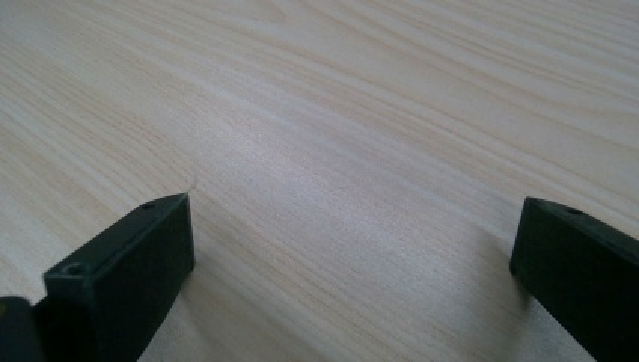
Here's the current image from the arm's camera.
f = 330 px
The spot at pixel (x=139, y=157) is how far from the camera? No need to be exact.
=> 11 centimetres.
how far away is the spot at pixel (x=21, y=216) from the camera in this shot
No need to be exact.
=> 10 centimetres.
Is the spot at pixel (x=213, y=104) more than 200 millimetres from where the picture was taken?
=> Nope.
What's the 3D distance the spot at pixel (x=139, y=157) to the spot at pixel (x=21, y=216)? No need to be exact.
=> 4 centimetres.
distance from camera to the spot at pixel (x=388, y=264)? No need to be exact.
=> 10 centimetres.
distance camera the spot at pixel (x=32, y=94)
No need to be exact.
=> 13 centimetres.
